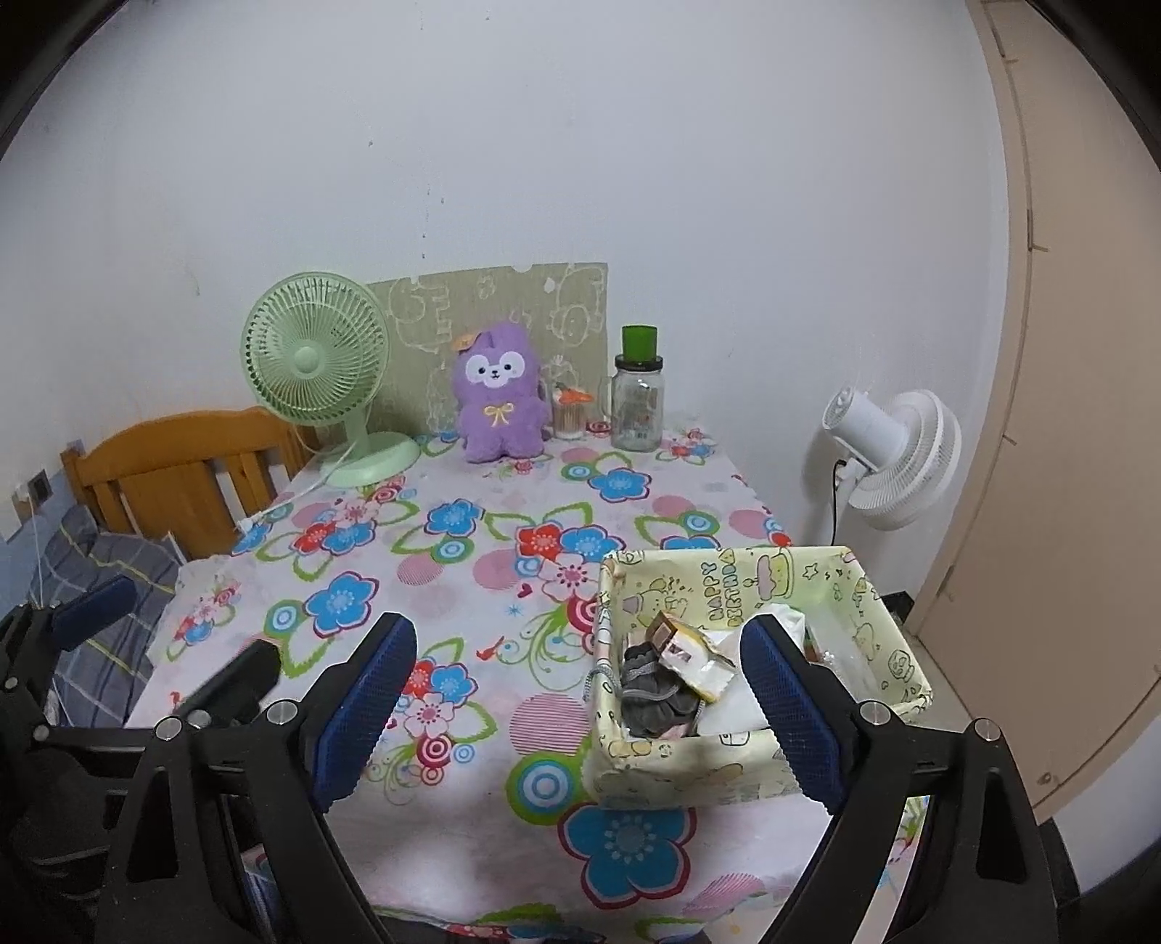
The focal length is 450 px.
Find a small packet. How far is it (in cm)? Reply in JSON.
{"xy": [686, 650], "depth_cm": 24.3}
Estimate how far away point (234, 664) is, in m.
0.103
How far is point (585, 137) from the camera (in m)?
0.558
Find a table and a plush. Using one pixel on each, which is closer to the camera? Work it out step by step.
Table: at (465, 582), depth ≈ 44.3 cm
Plush: at (501, 400), depth ≈ 65.5 cm
Compare the depths: 44.3 < 65.5
Answer: table
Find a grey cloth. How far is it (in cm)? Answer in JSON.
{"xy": [654, 690], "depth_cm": 26.7}
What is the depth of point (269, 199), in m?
0.524
